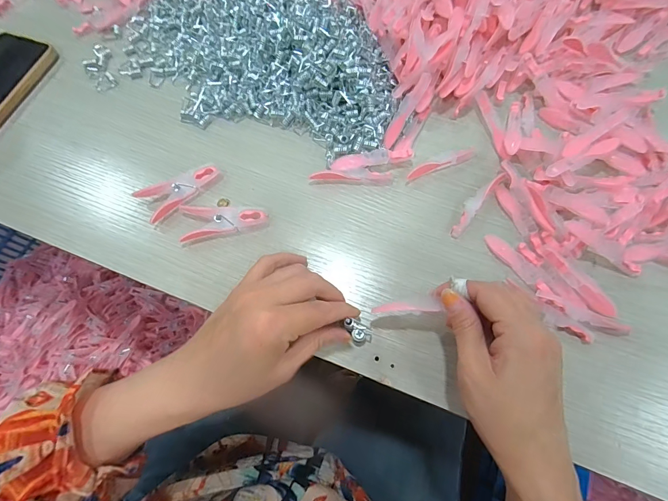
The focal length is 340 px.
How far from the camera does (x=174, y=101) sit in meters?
0.37

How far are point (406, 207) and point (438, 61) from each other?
0.492 feet

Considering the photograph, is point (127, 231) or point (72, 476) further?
point (127, 231)

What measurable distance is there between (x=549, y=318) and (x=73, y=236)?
0.43m

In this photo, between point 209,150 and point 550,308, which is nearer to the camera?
point 550,308

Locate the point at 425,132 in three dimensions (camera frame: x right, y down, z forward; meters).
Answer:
(0.095, -0.123, 0.356)

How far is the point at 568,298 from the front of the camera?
0.28m

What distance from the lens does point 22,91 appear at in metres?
0.37

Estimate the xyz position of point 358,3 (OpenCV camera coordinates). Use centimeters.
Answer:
(2.7, -27.2, 37.7)

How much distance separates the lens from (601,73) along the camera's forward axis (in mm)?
362

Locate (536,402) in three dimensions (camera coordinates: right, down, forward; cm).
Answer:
(11.9, 8.9, 20.0)

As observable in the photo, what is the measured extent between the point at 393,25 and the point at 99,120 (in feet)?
1.04

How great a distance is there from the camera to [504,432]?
0.664 feet

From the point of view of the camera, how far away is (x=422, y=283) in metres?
0.30

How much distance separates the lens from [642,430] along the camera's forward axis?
26.0 cm

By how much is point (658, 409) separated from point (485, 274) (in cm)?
16.2

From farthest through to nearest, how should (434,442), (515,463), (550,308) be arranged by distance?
(434,442) → (550,308) → (515,463)

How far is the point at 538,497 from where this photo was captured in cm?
19.5

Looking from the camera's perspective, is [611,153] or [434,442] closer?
[611,153]

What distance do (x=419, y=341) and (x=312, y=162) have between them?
19.7 centimetres

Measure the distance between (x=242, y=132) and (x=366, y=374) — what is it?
26.9cm

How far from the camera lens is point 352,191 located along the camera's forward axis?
1.083ft

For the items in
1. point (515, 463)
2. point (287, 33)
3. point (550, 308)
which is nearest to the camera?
point (515, 463)
